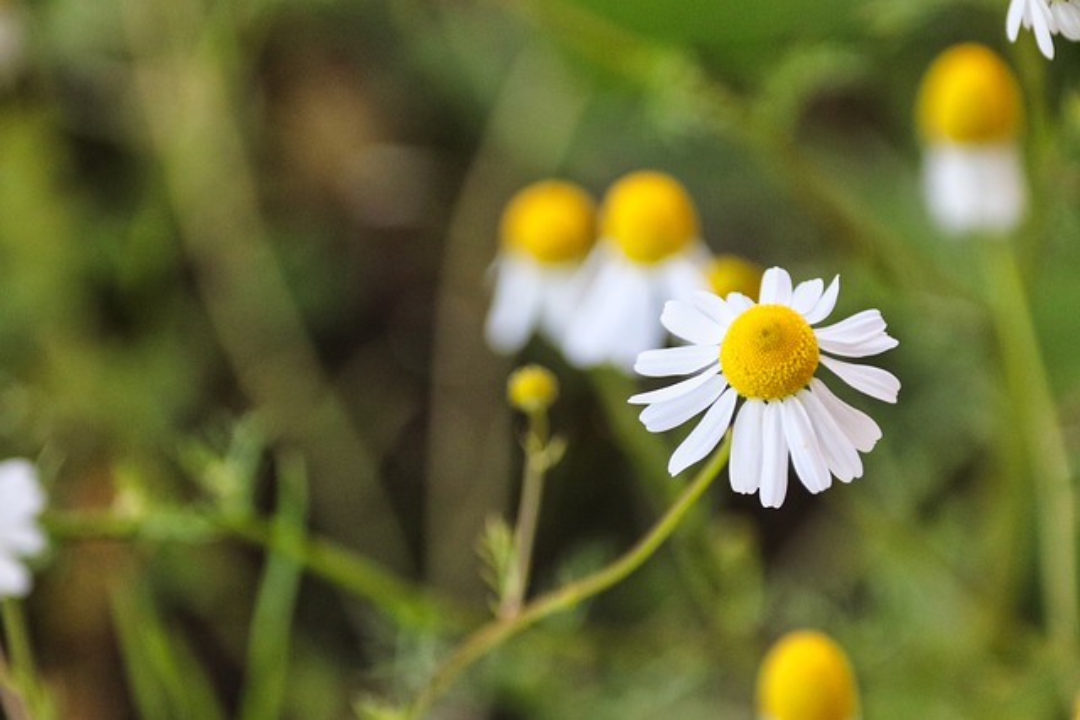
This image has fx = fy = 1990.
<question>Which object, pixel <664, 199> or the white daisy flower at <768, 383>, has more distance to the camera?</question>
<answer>pixel <664, 199></answer>
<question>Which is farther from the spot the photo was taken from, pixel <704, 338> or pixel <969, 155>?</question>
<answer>pixel <969, 155></answer>
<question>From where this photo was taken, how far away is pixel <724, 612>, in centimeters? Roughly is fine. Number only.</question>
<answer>22</answer>
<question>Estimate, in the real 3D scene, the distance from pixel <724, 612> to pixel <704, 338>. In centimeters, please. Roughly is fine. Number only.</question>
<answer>7</answer>
